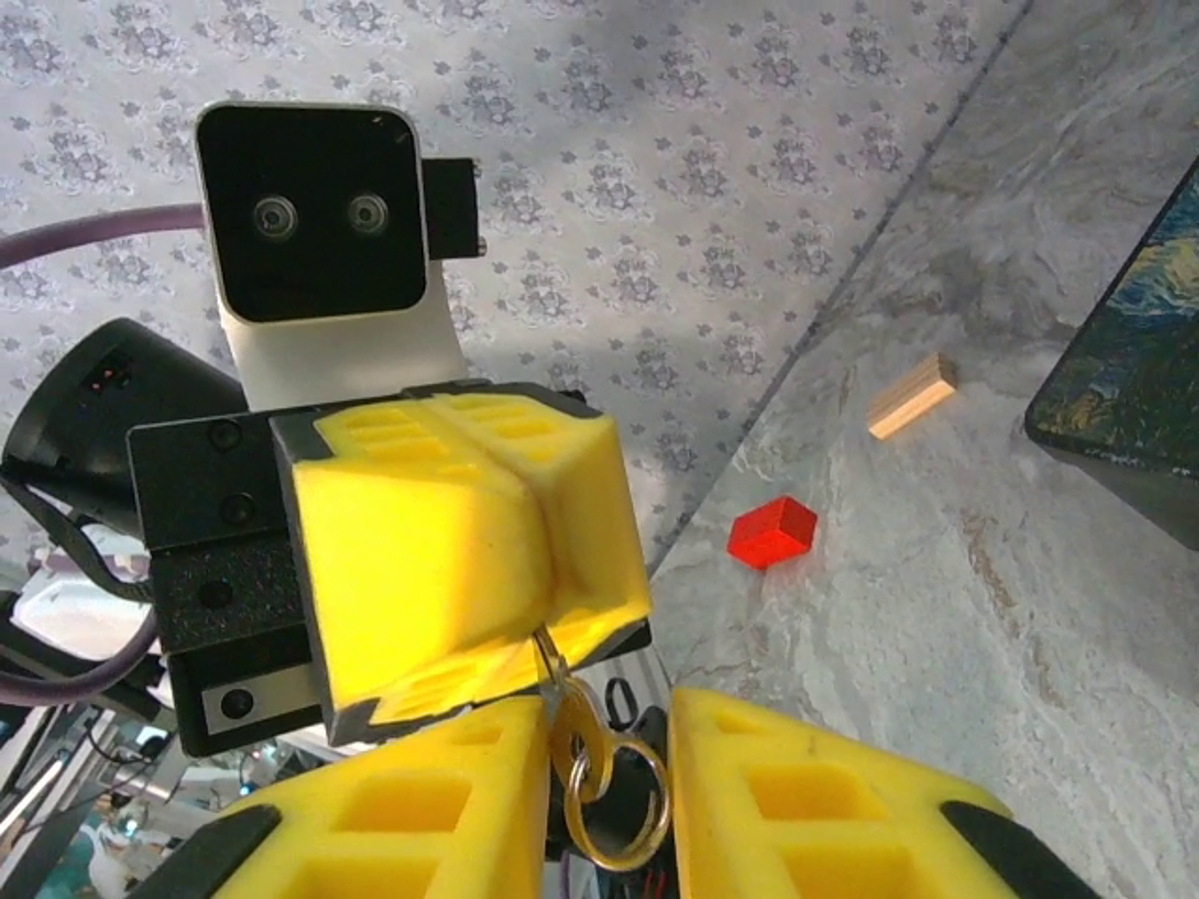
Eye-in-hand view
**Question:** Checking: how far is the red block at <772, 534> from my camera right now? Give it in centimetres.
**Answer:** 50.0 centimetres.

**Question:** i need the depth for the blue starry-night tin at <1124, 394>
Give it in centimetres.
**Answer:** Maybe 23.1 centimetres.

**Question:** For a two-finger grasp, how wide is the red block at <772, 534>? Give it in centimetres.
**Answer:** It's about 4.0 centimetres across.

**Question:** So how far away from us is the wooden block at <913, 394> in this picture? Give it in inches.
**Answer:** Maybe 18.3 inches.

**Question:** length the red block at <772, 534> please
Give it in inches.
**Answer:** Best guess, 2.6 inches.

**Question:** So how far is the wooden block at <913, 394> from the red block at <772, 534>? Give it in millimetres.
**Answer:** Estimated: 129 millimetres.

